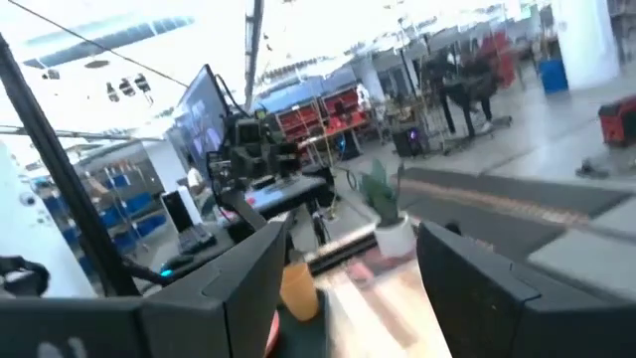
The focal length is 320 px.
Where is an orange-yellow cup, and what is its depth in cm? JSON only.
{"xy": [299, 294], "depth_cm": 71.0}
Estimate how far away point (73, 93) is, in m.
3.938
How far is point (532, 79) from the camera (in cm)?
500.6
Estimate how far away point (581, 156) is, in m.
3.381
